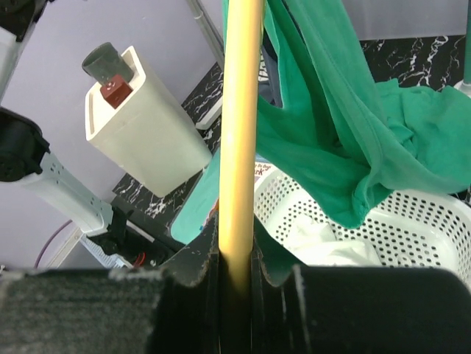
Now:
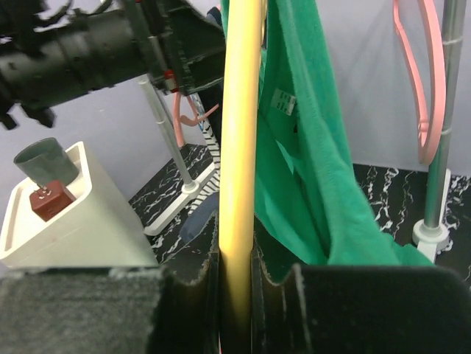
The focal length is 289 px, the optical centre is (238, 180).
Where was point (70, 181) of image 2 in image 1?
[128, 80]
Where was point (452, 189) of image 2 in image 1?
out of view
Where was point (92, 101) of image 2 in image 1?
[134, 9]
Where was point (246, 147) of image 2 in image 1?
moved
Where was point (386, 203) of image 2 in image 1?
[428, 72]
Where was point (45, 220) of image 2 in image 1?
[115, 108]
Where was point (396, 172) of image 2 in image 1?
[445, 40]
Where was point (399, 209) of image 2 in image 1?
[442, 76]
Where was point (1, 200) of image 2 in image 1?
[79, 105]
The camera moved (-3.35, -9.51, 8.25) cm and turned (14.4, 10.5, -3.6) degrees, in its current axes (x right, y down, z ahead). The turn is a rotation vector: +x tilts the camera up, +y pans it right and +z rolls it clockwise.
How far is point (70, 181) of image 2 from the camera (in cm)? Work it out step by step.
Same point in image 1: (128, 80)
Lens distortion: small
Corrected for the turn = (128, 80) rotated by (-14.4, -10.5, 3.6) degrees = (75, 143)
Parallax in y = 143 - 181 = -38 px
Pixels from centre = 143 - 180 = -37 px
Depth = (focal length * move down - pixels from centre * move ahead) / parallax = (289 * (-9.51) - (-37) * 8.25) / (-38) = (-2748.39 - (-305.25)) / (-38) = -2443.14 / (-38) = 64.3 cm
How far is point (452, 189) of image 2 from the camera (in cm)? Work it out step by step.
Same point in image 1: out of view, so can't triangulate
Depth ~ 63.1 cm
